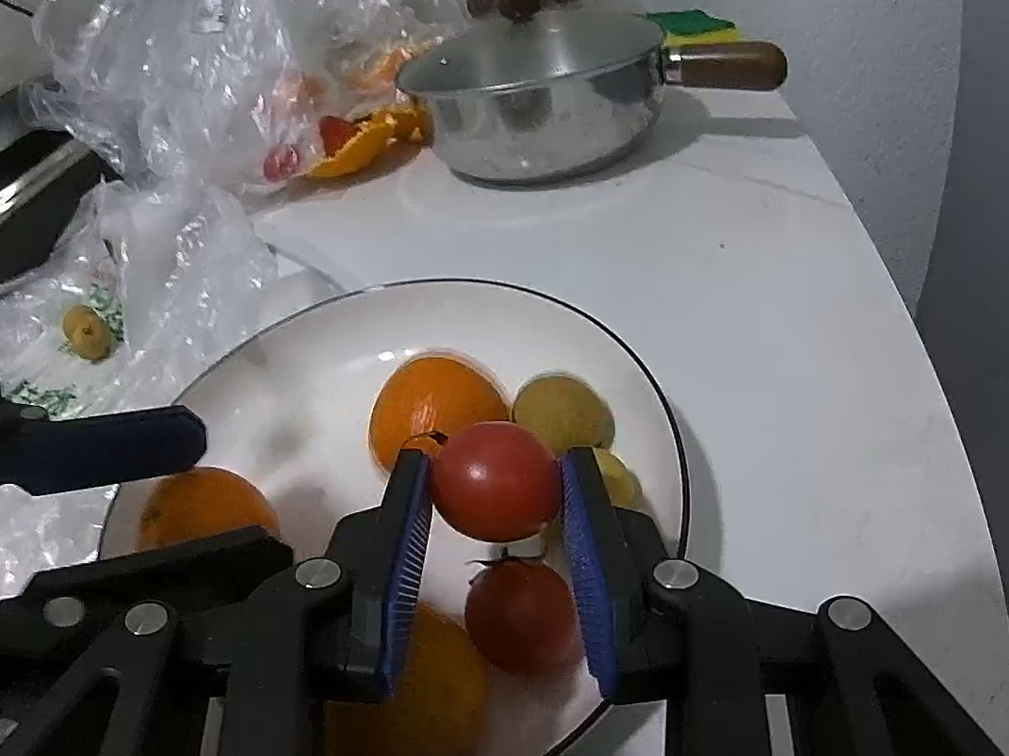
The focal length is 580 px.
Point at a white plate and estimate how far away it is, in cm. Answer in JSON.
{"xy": [284, 408], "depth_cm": 20.7}
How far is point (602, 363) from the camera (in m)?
0.17
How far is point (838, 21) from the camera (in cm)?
47.0
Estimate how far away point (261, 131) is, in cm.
36.8
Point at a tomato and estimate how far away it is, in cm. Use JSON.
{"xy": [494, 484], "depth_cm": 10.9}
